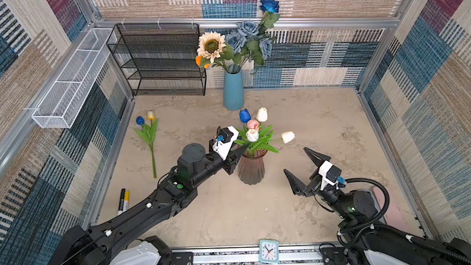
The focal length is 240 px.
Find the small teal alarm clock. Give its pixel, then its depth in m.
(268, 249), 0.756 m
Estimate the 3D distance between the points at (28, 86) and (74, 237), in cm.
47.1
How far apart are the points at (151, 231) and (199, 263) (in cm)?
19.2
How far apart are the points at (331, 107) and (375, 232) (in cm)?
68.0
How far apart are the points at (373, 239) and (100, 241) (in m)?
0.605
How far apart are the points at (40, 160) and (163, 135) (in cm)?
44.1
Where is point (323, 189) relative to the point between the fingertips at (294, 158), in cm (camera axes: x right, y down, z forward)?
6.9, 7.7, -5.1
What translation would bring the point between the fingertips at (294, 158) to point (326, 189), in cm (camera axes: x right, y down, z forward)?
7.4, 7.5, -5.2
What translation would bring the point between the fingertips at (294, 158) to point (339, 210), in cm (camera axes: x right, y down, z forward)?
10.9, 13.3, -5.5
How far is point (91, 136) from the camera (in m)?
0.940
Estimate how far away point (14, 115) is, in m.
0.614
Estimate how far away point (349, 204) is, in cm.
61.0
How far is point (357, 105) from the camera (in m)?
1.181
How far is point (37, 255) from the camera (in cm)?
67.4
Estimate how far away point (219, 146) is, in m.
0.639
